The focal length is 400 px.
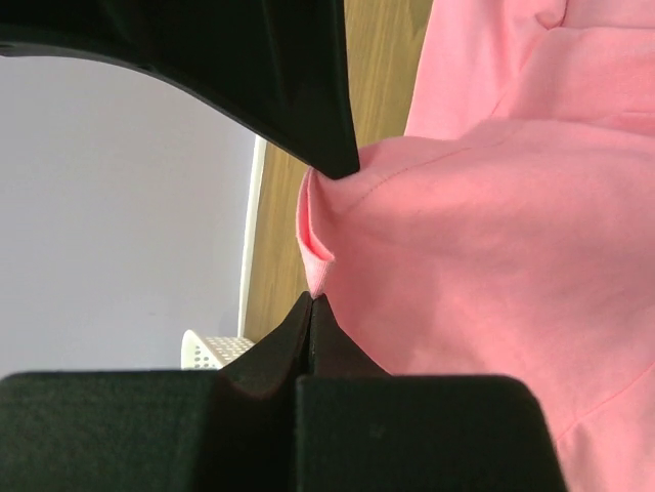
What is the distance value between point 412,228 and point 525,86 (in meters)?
0.11

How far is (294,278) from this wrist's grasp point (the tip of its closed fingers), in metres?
0.31

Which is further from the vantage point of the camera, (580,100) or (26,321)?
(26,321)

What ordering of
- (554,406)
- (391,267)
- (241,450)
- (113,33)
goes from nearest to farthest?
(241,450) < (113,33) < (391,267) < (554,406)

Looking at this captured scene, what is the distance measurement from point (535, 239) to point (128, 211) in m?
0.48

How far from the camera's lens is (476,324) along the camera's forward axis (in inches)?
7.40

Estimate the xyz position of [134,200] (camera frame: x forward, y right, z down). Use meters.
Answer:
(0.504, -0.248, -0.065)

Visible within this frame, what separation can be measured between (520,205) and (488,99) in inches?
3.60

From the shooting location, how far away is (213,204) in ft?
1.82

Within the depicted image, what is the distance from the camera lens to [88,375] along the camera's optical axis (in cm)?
3.4

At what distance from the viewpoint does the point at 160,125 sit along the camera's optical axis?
48.4 centimetres

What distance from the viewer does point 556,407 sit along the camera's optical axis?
0.19 meters

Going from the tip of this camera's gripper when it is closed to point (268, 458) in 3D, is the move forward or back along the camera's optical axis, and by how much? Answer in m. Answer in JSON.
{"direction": "back", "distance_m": 0.092}

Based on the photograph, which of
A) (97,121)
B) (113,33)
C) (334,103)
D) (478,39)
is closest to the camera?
(113,33)

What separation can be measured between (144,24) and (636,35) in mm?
194

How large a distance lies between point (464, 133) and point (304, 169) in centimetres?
21.5

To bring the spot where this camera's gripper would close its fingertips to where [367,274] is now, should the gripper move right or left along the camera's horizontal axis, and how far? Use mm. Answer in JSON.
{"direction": "right", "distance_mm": 21}

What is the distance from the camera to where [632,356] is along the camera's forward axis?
0.17 metres

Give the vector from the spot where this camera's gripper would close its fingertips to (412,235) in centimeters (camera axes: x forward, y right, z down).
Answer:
(1.7, 4.0, -2.3)

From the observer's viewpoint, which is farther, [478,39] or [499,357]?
[478,39]

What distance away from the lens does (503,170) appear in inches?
6.61

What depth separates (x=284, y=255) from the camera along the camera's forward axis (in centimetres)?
47.8

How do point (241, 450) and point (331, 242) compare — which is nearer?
point (241, 450)

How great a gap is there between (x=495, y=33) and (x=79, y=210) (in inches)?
18.71

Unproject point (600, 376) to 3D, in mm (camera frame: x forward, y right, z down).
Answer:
(178, 121, 56)

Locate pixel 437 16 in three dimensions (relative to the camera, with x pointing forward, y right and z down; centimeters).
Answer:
(25.9, 7.0, -15.3)

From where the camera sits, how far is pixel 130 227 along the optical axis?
515mm
